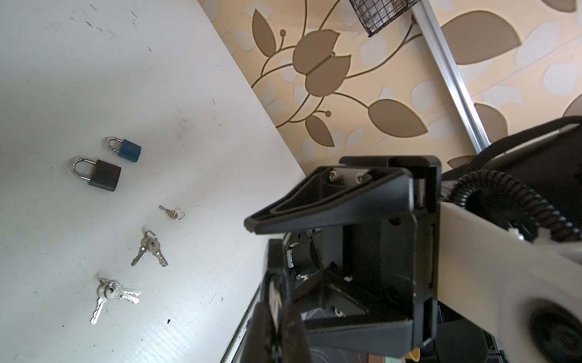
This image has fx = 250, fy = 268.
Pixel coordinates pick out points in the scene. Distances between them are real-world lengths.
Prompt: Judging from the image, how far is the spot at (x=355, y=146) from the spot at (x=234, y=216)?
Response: 16.5 inches

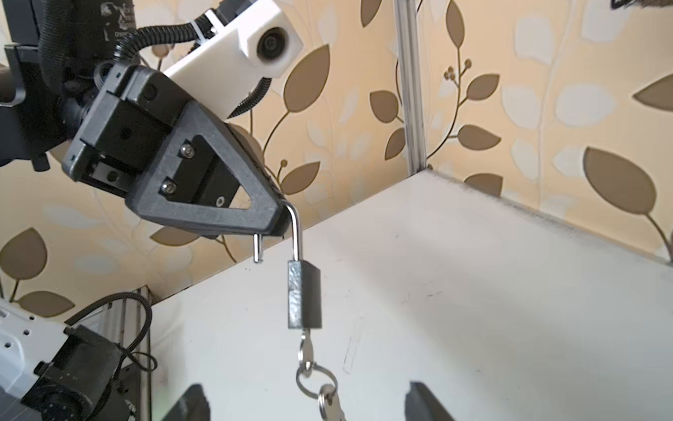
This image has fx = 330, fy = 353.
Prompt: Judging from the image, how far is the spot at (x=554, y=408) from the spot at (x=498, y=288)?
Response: 6.8 inches

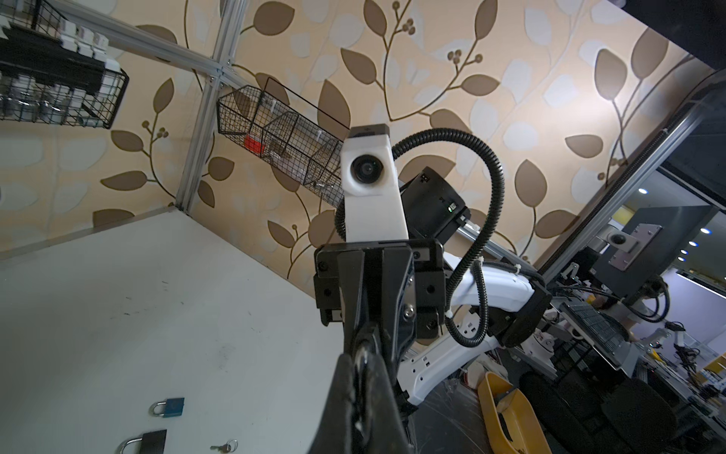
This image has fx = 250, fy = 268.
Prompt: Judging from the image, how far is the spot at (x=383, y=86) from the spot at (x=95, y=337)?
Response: 29.8 inches

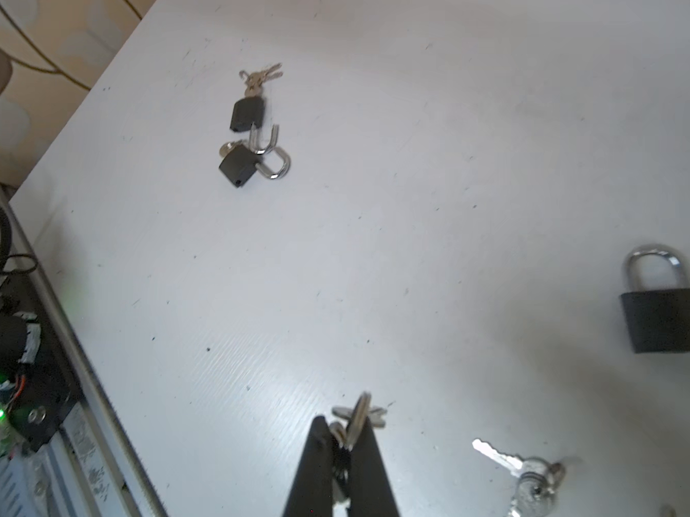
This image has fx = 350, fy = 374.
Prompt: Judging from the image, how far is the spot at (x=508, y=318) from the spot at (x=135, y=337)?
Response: 12.2 inches

